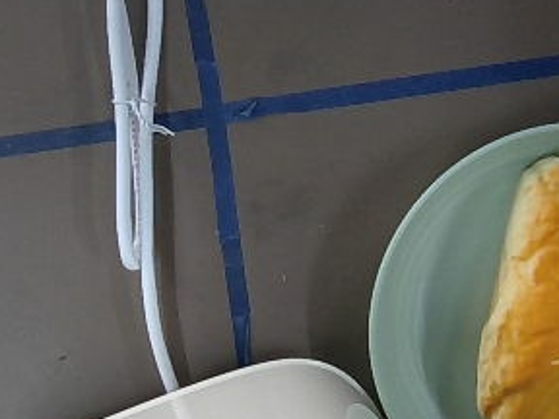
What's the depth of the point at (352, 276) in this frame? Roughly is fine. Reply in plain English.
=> Somewhere near 46 cm.
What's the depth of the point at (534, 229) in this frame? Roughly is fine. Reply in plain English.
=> Somewhere near 42 cm.
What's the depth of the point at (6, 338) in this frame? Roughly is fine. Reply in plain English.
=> Somewhere near 45 cm.
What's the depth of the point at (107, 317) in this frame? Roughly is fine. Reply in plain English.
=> Somewhere near 45 cm.
